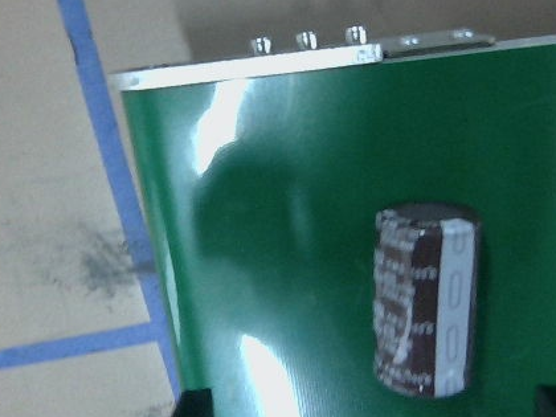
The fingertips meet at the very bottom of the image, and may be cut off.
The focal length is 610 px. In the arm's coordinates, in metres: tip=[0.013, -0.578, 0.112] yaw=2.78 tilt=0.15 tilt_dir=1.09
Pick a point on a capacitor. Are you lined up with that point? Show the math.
Capacitor: pixel (425, 301)
Spot straight below the gripper: (362, 330)
Offset right in the picture ≈ 0.018 m
Offset up in the picture ≈ 0.017 m
Picture right, in the arm's axes = (cos(yaw), sin(yaw)) = (cos(2.78), sin(2.78)) = (-0.935, 0.354)
Picture up, in the arm's axes = (-sin(yaw), cos(yaw)) = (-0.354, -0.935)
Move = offset right × picture right + offset up × picture up = 0.018 × (-0.935, 0.354) + 0.017 × (-0.354, -0.935) = (-0.023, -0.010) m
New position = tip + move = (0.013, -0.578) + (-0.023, -0.010) = (-0.010, -0.588) m
Length of the move = √((-0.023)² + (-0.010)²) = 0.025 m
Lined up (within 0.02 m)? 0.025 ≥ 0.02, so no
